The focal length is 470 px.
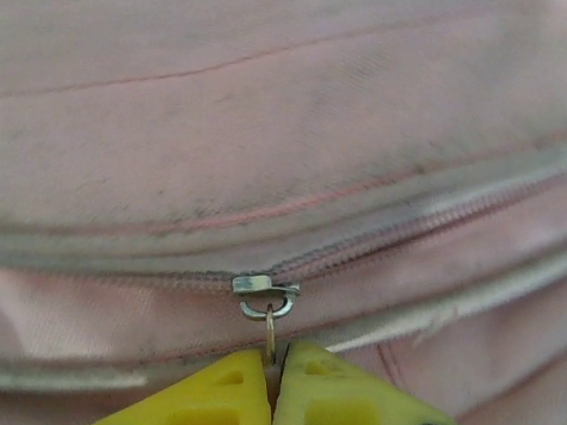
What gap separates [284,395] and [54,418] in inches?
2.05

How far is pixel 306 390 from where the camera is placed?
0.243ft

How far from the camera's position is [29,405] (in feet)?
0.301

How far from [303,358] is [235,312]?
0.88 inches

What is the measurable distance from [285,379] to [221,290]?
3.0cm

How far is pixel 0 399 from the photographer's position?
9.1 centimetres

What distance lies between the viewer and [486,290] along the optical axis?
118 mm

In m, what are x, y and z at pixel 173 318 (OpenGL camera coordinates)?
(-0.023, -0.022, -0.100)

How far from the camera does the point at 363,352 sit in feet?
0.360

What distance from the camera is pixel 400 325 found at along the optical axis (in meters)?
0.112

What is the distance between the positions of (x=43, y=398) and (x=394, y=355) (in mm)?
76

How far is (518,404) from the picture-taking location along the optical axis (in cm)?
11.9

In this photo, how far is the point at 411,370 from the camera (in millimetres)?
112

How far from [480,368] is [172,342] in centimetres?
7.5

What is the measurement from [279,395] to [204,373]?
16mm

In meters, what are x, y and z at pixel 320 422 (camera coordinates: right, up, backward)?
(0.006, -0.032, -0.072)

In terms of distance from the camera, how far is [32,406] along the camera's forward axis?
92mm

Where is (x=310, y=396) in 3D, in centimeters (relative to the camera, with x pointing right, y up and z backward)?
(0.4, -2.8, -7.2)
